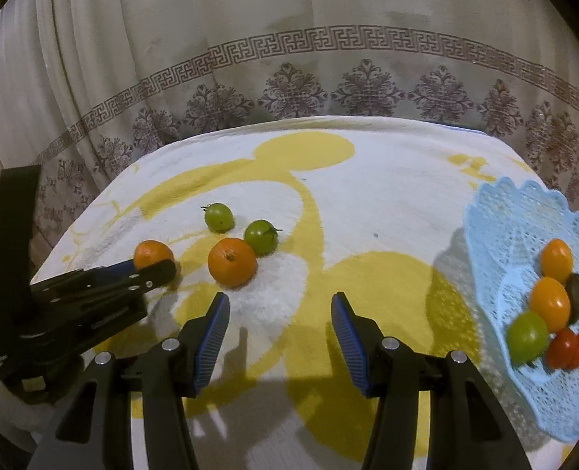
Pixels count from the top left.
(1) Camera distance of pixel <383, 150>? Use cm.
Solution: Pixel <383, 150> sits about 29.8 centimetres away.
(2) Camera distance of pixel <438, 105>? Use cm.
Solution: Pixel <438, 105> sits about 37.0 centimetres away.
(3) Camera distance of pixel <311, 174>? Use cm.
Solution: Pixel <311, 174> sits about 28.1 centimetres away.
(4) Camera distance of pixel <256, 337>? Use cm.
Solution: Pixel <256, 337> sits about 15.7 centimetres away.
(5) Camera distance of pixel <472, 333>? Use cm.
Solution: Pixel <472, 333> sits about 11.9 centimetres away.
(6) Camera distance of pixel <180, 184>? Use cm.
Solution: Pixel <180, 184> sits about 31.0 centimetres away.
